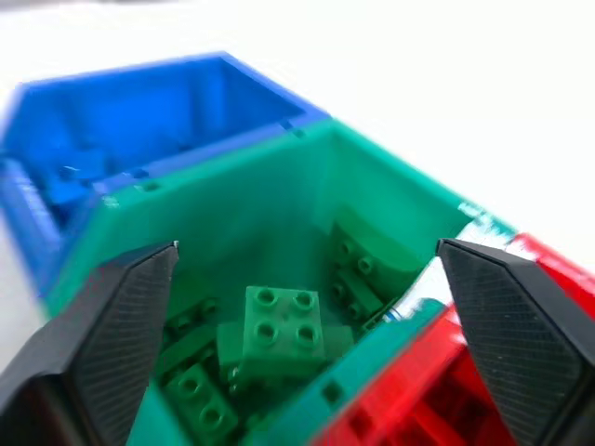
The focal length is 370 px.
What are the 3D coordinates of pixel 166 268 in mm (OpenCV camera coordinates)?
(-32, 12, 92)

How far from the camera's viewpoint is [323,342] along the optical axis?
15.5 cm

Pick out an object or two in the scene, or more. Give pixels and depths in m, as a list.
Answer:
- green block (284, 331): 0.154 m

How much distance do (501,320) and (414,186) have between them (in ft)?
0.401

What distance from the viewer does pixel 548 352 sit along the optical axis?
62 millimetres

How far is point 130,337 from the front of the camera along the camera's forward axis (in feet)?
0.233

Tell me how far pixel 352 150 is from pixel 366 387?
13.3cm

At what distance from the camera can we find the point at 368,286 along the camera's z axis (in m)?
0.204

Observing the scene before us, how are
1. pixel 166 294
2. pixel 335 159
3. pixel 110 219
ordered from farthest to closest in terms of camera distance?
pixel 335 159 → pixel 110 219 → pixel 166 294

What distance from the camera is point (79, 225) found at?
0.472 feet

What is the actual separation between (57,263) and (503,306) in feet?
0.517

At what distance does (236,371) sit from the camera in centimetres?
15.3

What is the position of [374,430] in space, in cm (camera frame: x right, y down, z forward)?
(2.3, 5.9, 10.2)

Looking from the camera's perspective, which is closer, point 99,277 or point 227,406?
point 99,277

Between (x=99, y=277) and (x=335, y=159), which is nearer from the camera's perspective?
(x=99, y=277)

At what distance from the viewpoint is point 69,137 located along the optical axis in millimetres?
229

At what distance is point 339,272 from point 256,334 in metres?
0.071

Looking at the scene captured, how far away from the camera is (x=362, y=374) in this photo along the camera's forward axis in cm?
11.4
